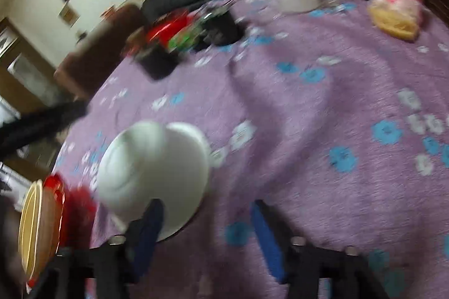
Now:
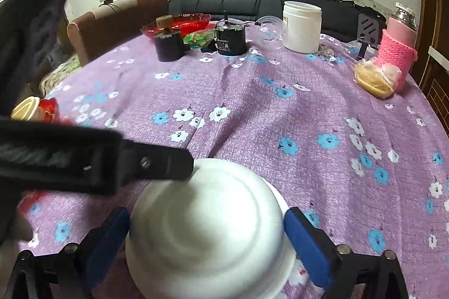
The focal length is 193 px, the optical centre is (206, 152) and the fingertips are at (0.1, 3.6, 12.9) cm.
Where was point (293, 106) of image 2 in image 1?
[330, 94]
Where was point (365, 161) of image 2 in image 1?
[430, 146]
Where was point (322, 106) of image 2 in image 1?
[362, 80]
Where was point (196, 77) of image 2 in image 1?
[199, 92]
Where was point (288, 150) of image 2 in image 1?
[343, 165]
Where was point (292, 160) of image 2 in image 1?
[352, 179]
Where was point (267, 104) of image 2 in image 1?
[297, 101]
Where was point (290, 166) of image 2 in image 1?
[351, 191]
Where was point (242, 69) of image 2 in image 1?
[247, 60]
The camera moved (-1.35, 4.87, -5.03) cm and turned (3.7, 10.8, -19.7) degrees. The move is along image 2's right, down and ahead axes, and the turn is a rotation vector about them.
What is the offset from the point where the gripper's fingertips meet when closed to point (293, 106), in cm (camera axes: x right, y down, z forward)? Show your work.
Same point in image 1: (330, 94)
Lens distortion: too large to triangulate
Estimated depth ≈ 21.3 cm
Right of the camera ≈ 10.6 cm
Down from the camera ≈ -5.7 cm
From the fingertips = (right, down, depth) − fingertips = (10.6, -5.7, 21.3) − (0.1, 3.6, 12.9) = (10.5, -9.3, 8.4) cm
Is that point where the fingertips would close? no
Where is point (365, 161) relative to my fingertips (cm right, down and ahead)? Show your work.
Same point in image 1: (430, 146)
Lens distortion: too large to triangulate
Estimated depth ≈ 15.0 cm
Right of the camera ≈ 16.7 cm
Down from the camera ≈ 0.9 cm
From the fingertips = (right, down, depth) − fingertips = (16.7, 0.9, 15.0) − (0.1, 3.6, 12.9) = (16.6, -2.7, 2.1) cm
Is that point where the fingertips would close? no
